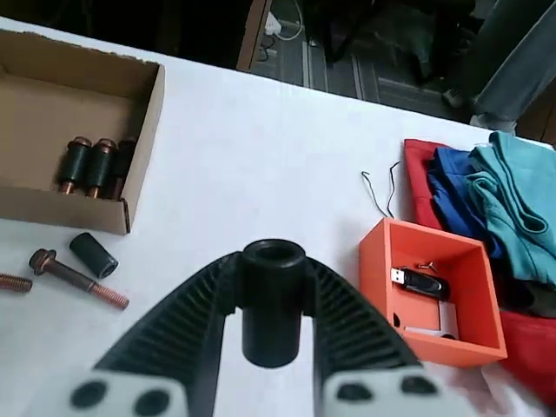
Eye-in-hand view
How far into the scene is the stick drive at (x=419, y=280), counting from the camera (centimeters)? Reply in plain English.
35.7 cm, roughly.
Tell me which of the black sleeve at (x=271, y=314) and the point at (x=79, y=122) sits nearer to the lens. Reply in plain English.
Pretty sure it's the black sleeve at (x=271, y=314).
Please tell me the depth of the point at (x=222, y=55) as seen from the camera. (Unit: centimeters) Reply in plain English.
Roughly 95.8 cm.
